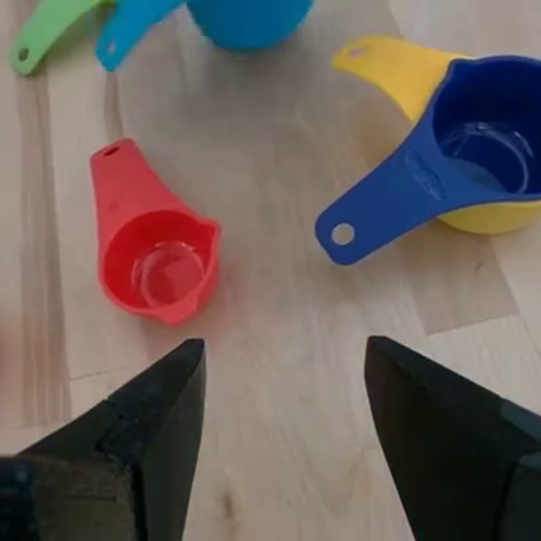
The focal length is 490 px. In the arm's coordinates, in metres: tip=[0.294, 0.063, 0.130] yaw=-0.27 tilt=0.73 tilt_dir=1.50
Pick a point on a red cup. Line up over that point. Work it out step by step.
Red cup: at (160, 242)
Going straight down, the gripper lands at: (308, 411)
Error right in the image ~ -0.074 m
Error up in the image ~ 0.086 m
Image right, in the arm's axes = (cos(yaw), sin(yaw)) = (cos(-0.27), sin(-0.27)) = (0.964, -0.267)
Image up, in the arm's axes = (-sin(yaw), cos(yaw)) = (0.267, 0.964)
Move = error right * image right + error up * image up = -0.074 * (0.964, -0.267) + 0.086 * (0.267, 0.964) = (-0.048, 0.103) m
Target = tip + move = (0.294, 0.063) + (-0.048, 0.103) = (0.246, 0.166) m
Length of the move = sqrt((-0.048)**2 + 0.103**2) = 0.114 m
Lined up before moving (within 0.02 m)? 0.114 >= 0.02, so no
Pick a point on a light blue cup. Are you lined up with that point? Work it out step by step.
Light blue cup: at (245, 24)
Going straight down, the gripper lands at: (308, 411)
Error right in the image ~ -0.022 m
Error up in the image ~ 0.204 m
Image right, in the arm's axes = (cos(yaw), sin(yaw)) = (cos(-0.27), sin(-0.27)) = (0.964, -0.267)
Image up, in the arm's axes = (-sin(yaw), cos(yaw)) = (0.267, 0.964)
Move = error right * image right + error up * image up = -0.022 * (0.964, -0.267) + 0.204 * (0.267, 0.964) = (0.033, 0.203) m
Target = tip + move = (0.294, 0.063) + (0.033, 0.203) = (0.327, 0.266) m
Length of the move = sqrt(0.033**2 + 0.203**2) = 0.206 m
Lined up (within 0.02 m)? 0.206 >= 0.02, so no
